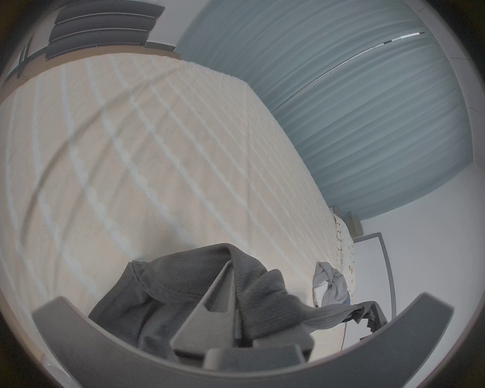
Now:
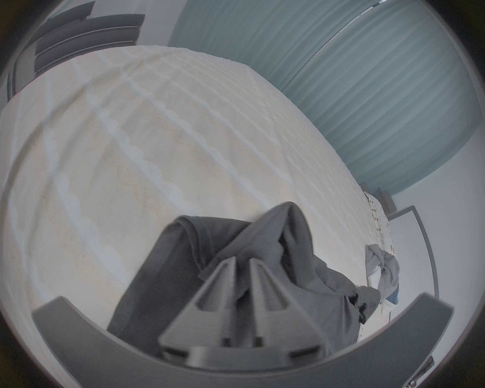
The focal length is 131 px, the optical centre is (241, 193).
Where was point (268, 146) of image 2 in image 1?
[235, 176]
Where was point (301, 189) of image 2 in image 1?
[255, 211]
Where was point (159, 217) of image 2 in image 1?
[154, 223]
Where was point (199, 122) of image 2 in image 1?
[185, 156]
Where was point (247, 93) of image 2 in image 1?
[233, 121]
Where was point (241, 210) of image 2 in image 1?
[203, 223]
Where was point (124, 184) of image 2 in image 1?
[135, 200]
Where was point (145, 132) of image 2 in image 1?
[148, 164]
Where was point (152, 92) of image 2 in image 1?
[154, 124]
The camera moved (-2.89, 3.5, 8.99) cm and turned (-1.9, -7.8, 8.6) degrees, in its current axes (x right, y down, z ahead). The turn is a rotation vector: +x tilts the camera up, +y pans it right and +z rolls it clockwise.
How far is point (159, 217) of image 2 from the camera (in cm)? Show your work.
Match in image 1: (154, 223)
Lens distortion: too large to triangulate
Estimated depth ≈ 9.5 cm
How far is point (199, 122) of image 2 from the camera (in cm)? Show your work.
Match in image 1: (185, 156)
Lens distortion: too large to triangulate
Estimated depth ≈ 17.1 cm
